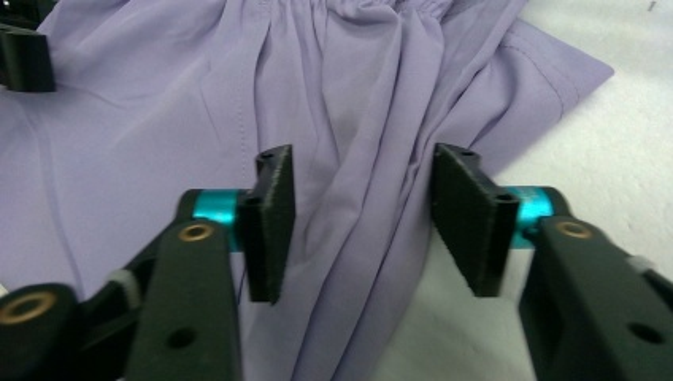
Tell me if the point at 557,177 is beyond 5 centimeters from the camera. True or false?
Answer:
True
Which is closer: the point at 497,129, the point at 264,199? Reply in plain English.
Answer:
The point at 264,199.
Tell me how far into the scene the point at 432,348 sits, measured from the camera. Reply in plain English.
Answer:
Close to 9.2 centimeters.
